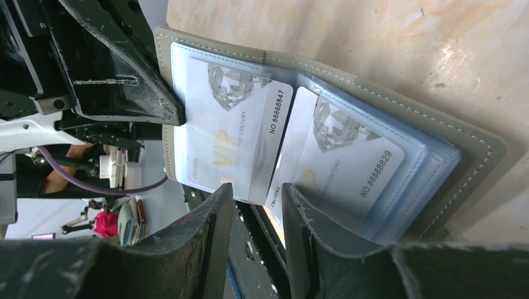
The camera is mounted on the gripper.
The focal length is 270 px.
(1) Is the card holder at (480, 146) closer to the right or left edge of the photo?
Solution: Right.
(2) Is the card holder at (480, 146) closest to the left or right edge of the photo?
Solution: Right.
